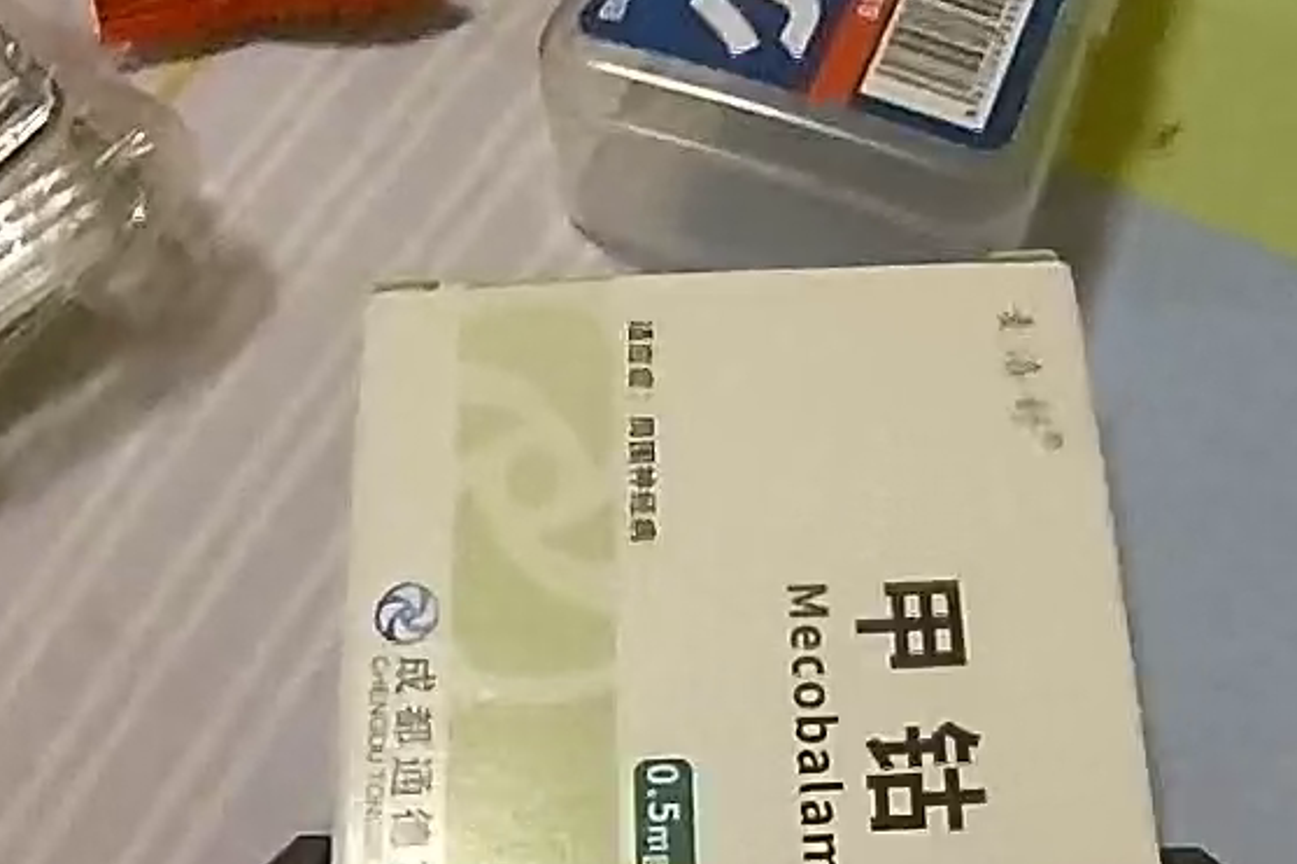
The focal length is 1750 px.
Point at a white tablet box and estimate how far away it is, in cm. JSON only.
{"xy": [760, 690], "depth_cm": 12.5}
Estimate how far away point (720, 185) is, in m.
0.184
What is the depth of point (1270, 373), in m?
0.189
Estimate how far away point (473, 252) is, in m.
0.200
